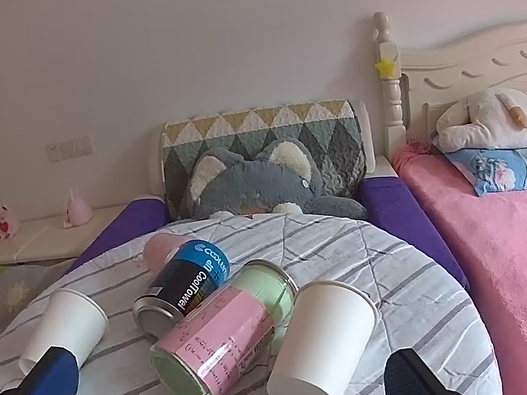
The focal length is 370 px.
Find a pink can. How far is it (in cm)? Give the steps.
Position in the image: (211, 348)
Edge pixels: (188, 317), (241, 374)
Size in the image = √((241 − 188)² + (374 − 317)²) = 78 px
Actual size ≈ 6.1 cm
Depth = focal length × actual size / size in the image = 370 × 6.1 / 78 = 28.9 cm
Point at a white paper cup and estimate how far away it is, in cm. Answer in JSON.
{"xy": [333, 322], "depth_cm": 25.2}
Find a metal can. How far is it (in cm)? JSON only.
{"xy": [197, 267], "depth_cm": 37.1}
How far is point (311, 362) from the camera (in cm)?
23.1
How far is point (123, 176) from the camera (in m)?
1.471
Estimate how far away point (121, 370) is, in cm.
32.9
